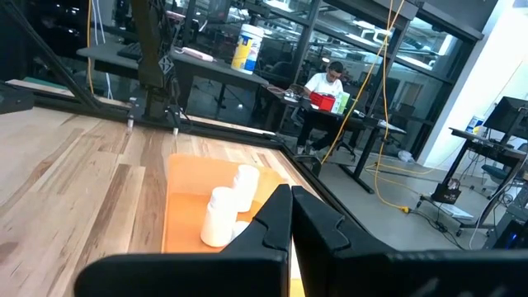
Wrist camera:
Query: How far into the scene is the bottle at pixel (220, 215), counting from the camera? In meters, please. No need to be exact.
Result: 0.34 meters.
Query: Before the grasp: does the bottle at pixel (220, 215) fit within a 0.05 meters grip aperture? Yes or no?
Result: Yes.
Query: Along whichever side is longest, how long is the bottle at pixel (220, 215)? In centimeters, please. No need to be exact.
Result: 8 centimeters.
